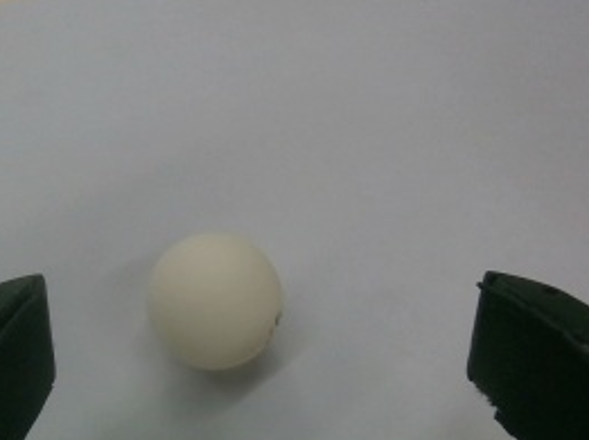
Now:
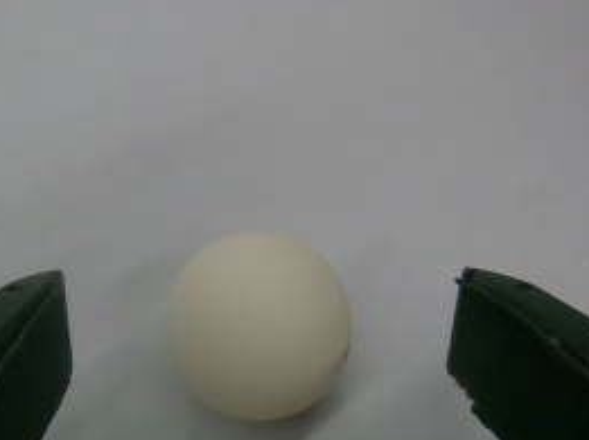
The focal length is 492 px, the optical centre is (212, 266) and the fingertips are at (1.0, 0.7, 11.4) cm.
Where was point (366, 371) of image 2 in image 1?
[304, 341]
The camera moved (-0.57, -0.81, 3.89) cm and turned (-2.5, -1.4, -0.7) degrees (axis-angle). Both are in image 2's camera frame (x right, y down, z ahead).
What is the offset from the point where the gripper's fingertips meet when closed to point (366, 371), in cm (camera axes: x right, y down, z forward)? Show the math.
Same point in image 1: (304, 341)
Lens distortion: small
With the camera's turn undone = (304, 341) rotated by (2.5, 1.4, 0.7) degrees = (315, 321)
Shift in x = 315 - 366 = -51 px
Pixels from centre = 315 - 212 = 103 px
Depth = (focal length * move right - pixels from centre * move ahead) / shift = (492 * (-0.57) - 103 * 3.89) / (-51) = (-280.44 - 400.67) / (-51) = -681.11 / (-51) = 13.4 cm
Right of the camera = (x - centre x) * depth / focal length = (366 - 212) * 13.4 / 492 = 4.2 cm
Down from the camera = (y - centre y) * depth / focal length = (371 - 266) * 13.4 / 492 = 2.9 cm
From the fingertips = (right, down, depth) - fingertips = (4.2, 2.9, 13.4) - (1.0, 0.7, 11.4) = (3.2, 2.2, 2.0) cm
Between the fingers? no
